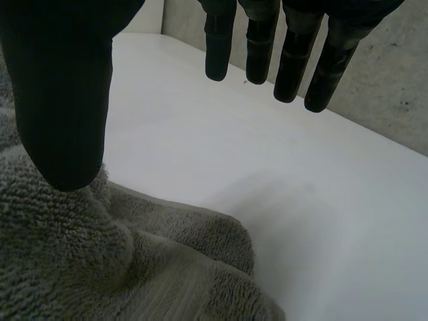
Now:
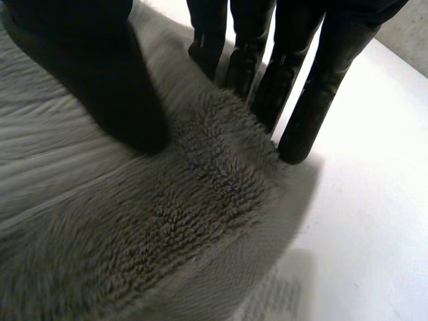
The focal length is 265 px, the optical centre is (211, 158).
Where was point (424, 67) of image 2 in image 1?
[374, 126]
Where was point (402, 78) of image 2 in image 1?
[357, 143]
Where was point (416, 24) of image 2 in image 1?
[355, 94]
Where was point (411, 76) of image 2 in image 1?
[365, 138]
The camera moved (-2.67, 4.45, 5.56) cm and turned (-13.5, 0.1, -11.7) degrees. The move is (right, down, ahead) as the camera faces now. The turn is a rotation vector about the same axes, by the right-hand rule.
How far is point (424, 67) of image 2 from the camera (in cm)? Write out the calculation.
Match in image 1: (374, 126)
Lens distortion: small
With the camera's turn undone = (374, 126) rotated by (13.5, -0.1, 11.7) degrees = (390, 96)
Parallax in x = 390 - 424 = -34 px
Pixels from centre = 390 - 211 = 179 px
Depth = (focal length * move right - pixels from centre * move ahead) / parallax = (265 * (-2.67) - 179 * 5.56) / (-34) = (-707.55 - 995.24) / (-34) = -1702.79 / (-34) = 50.1 cm
